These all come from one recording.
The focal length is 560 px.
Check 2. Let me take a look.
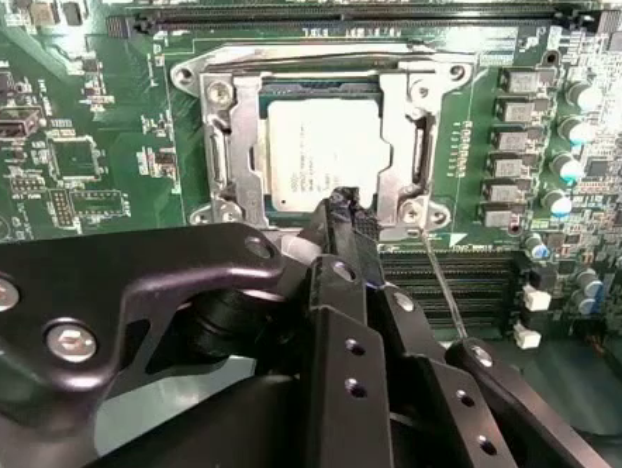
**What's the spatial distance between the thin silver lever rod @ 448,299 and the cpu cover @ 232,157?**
~4.2 inches.

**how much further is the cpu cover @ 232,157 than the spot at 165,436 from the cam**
~5.3 inches.

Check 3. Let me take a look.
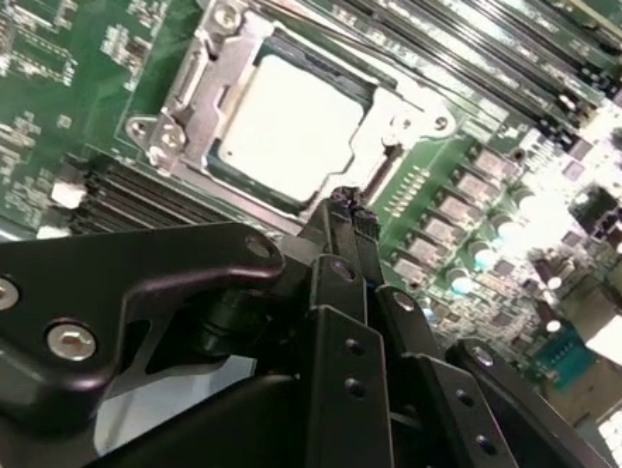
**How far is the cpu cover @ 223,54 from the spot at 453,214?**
~4.0 inches.

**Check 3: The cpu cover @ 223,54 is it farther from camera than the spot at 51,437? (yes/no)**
Yes.

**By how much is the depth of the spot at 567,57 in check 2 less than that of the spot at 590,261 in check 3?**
1.3 inches.

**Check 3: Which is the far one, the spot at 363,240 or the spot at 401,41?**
The spot at 401,41.

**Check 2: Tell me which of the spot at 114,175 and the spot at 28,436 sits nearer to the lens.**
The spot at 28,436.

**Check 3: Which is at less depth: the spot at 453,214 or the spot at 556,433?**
The spot at 556,433.

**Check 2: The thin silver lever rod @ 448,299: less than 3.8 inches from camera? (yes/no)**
No.

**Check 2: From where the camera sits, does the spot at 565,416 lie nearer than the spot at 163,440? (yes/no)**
No.

